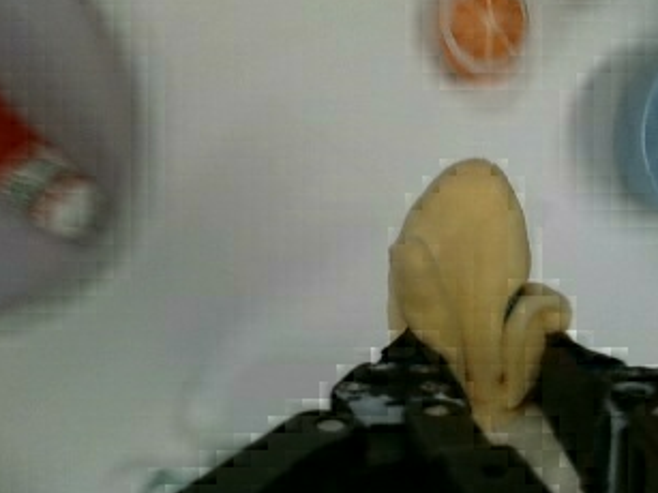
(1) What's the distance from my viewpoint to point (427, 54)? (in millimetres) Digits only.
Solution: 385
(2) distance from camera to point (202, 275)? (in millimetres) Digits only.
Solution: 398
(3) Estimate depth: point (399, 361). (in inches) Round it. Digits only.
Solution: 6
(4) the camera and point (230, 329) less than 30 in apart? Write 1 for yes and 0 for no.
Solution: 1
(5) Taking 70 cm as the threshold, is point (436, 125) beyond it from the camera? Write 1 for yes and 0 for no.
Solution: 0
